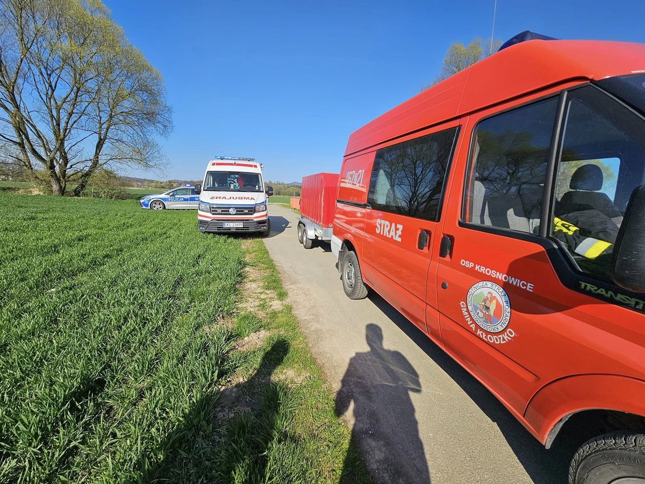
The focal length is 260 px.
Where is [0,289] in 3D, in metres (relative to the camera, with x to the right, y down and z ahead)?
(-4.39, 0.65, 3.59)

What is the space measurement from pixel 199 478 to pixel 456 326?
2.01 meters

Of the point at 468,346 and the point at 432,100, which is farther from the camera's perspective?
the point at 432,100

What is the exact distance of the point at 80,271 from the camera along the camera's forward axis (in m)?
4.63

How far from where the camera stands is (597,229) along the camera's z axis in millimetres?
1333

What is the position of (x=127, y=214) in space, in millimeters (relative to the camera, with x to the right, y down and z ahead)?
(-9242, -1303, 12508)

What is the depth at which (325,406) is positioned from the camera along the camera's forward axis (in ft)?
7.40

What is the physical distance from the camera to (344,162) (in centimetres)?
529

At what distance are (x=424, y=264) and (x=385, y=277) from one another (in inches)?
35.3

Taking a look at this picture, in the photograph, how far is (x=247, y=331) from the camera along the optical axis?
3.28 meters

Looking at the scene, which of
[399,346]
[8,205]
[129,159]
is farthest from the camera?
[129,159]

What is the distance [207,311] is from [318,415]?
2.07 meters

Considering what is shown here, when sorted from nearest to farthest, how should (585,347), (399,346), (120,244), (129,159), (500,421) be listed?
1. (585,347)
2. (500,421)
3. (399,346)
4. (120,244)
5. (129,159)

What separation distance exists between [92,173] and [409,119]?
3024 centimetres

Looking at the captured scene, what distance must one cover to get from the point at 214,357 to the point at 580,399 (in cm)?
267

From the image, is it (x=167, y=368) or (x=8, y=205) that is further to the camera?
(x=8, y=205)

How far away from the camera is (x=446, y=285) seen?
2.10 meters

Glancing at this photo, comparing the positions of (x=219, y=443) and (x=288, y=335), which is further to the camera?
(x=288, y=335)

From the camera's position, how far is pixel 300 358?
114 inches

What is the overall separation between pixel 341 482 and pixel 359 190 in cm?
353

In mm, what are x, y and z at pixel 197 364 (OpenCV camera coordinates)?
(-1156, 1133, 2443)

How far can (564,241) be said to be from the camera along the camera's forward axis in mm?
1427

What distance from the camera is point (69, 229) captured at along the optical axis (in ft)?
25.4
